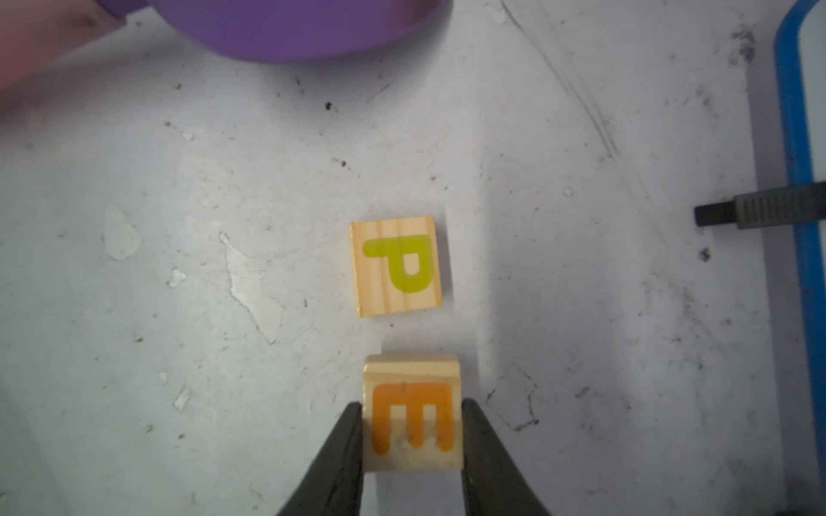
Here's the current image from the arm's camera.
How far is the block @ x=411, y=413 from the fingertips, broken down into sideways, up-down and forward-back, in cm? Right by 0.0 centimeters, up by 0.8 centimeters, back by 0.4 centimeters.
